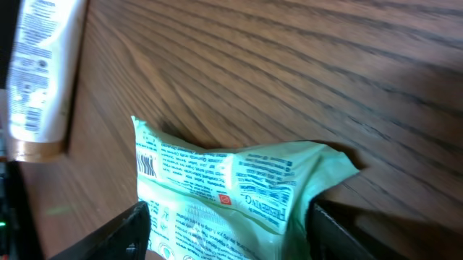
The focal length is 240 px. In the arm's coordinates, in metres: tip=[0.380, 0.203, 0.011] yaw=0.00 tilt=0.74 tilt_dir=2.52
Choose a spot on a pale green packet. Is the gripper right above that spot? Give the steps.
Pale green packet: pixel (231, 173)
Going straight down, the gripper lands at: (235, 211)
Error right in the picture ≈ -0.001 m
Error up in the picture ≈ 0.016 m
Picture right, in the arm's axes = (cos(yaw), sin(yaw)) = (cos(0.00), sin(0.00)) = (1.000, 0.000)
Picture up, in the arm's axes = (-sin(yaw), cos(yaw)) = (0.000, 1.000)
Move = error right × picture right + error up × picture up = -0.001 × (1.000, 0.000) + 0.016 × (0.000, 1.000) = (-0.001, 0.016) m
New position = tip + move = (0.380, 0.203) + (-0.001, 0.016) = (0.379, 0.219) m
Distance to move = √((-0.001)² + 0.016²) = 0.016 m
Lined up (within 0.02 m)? 0.016 < 0.02, so yes
